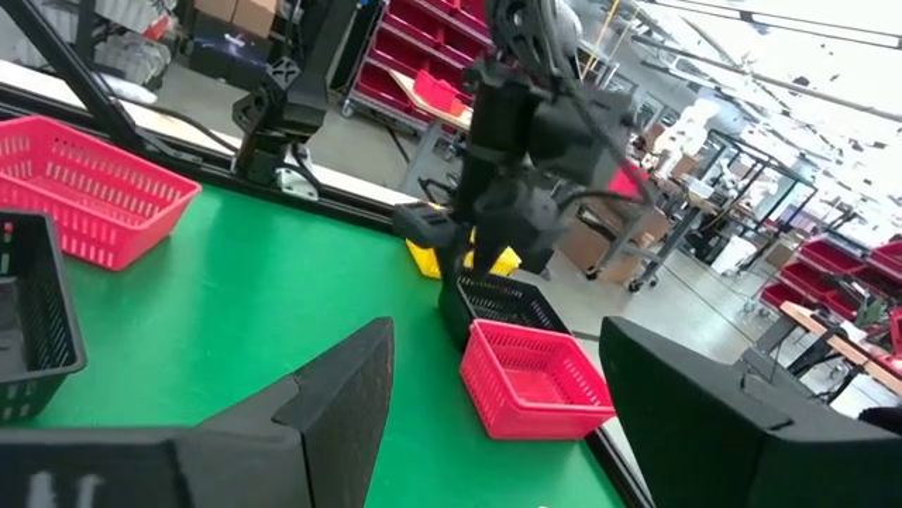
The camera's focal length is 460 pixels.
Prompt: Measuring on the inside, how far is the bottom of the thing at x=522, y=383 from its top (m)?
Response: 0.052

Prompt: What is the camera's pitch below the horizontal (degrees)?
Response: 24

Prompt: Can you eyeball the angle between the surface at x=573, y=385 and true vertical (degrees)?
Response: 8

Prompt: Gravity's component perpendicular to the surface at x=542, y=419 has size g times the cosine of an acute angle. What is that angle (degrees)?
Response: 80

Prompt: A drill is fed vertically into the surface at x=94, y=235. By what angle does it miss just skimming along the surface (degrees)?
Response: 9

